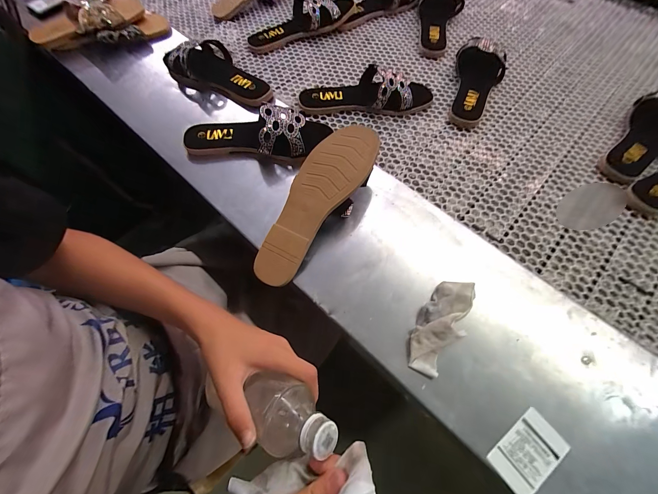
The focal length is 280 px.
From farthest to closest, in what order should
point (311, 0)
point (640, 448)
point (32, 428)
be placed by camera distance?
point (311, 0) → point (640, 448) → point (32, 428)

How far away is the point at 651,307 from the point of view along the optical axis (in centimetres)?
38.4

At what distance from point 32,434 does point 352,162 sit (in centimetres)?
38.7

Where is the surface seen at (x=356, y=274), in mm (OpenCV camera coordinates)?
(39, 39, 392)

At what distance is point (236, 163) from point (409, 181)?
0.301 metres

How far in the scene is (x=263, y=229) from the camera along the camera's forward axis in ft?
1.398

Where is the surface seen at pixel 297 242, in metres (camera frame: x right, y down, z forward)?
(-0.043, -0.006, 0.379)

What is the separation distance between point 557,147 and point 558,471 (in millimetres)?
494

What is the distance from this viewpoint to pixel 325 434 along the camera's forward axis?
8.94 inches

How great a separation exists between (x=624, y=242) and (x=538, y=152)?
19.3 cm

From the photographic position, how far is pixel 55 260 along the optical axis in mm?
301

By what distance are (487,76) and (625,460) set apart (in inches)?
24.90

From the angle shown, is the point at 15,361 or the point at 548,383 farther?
the point at 548,383

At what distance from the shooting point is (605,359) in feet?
1.104

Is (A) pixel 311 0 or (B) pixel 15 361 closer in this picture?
(B) pixel 15 361

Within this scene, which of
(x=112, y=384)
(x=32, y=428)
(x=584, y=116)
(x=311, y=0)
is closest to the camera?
(x=32, y=428)

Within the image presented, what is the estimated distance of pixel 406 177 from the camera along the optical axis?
481mm

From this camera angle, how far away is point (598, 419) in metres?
0.313

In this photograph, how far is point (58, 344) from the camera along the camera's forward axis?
0.214 meters

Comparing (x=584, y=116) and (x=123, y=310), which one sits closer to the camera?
(x=123, y=310)

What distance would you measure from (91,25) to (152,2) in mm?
252

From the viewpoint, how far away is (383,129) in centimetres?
53.5

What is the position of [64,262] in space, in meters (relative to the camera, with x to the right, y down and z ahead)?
(-0.289, 0.017, 0.303)
